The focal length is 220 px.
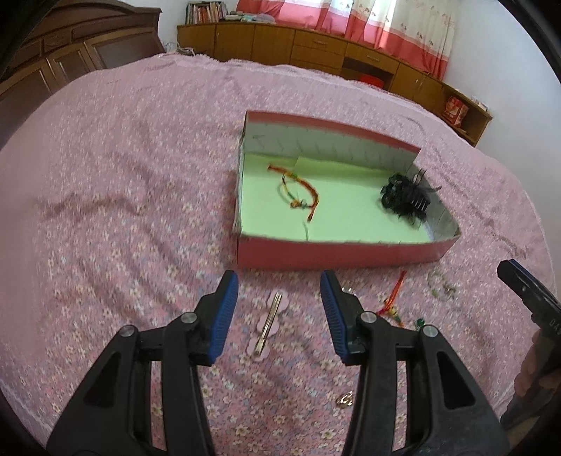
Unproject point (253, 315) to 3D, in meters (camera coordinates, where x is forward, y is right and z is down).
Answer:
(0.168, -0.020, 0.076)

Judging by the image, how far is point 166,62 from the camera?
644mm

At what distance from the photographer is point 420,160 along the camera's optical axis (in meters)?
0.370

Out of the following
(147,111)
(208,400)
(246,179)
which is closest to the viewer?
(208,400)

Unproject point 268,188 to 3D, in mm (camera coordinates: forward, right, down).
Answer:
(267, -11, -44)

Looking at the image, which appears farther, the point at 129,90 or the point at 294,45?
the point at 294,45

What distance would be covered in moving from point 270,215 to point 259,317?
0.113m

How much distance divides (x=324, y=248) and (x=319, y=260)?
2.2cm

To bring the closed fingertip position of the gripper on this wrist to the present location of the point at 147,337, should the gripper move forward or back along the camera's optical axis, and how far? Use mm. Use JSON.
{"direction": "back", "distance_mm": 64}

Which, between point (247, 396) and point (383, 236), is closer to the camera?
point (247, 396)

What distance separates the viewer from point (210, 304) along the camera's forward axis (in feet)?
0.285

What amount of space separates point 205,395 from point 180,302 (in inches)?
3.21

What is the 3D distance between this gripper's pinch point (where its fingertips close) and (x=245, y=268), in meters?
0.065

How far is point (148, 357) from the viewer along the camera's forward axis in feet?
0.196

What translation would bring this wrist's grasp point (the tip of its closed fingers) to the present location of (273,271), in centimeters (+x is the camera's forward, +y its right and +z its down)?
(6.4, -0.3, 0.9)

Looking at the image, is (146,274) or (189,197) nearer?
(146,274)

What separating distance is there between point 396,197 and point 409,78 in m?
2.303

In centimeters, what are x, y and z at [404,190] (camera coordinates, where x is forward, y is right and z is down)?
(25.6, 17.4, -4.5)

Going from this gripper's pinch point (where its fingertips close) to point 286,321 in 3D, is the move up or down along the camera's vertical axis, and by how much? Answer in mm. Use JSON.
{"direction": "down", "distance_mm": 48}

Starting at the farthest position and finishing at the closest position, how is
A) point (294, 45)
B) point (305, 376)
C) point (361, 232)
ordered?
point (294, 45), point (361, 232), point (305, 376)

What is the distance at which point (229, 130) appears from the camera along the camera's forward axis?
330 millimetres

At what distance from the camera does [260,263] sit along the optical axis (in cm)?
18.4

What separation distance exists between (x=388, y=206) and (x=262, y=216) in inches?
7.09

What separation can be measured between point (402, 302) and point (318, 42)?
7.240ft

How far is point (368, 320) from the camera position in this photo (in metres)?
0.069

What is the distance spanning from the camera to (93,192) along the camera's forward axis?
0.665 feet

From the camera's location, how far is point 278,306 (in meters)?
0.176
